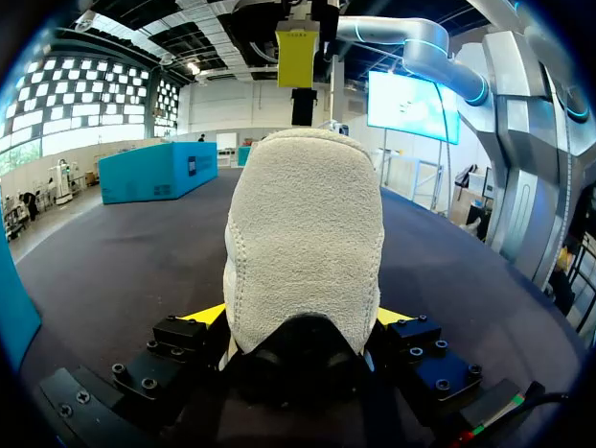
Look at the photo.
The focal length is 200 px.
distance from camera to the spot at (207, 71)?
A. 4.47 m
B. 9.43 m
A

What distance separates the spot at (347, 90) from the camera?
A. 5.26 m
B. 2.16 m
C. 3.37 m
A

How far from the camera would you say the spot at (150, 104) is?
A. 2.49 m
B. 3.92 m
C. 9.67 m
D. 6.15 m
B

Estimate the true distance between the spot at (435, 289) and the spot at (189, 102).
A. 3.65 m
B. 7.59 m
B

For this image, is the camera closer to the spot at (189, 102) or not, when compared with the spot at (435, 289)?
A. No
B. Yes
A

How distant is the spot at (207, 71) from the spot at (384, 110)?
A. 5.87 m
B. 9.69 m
A

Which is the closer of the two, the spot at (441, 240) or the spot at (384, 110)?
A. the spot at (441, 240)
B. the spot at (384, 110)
A

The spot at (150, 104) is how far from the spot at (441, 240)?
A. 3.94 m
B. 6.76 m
B

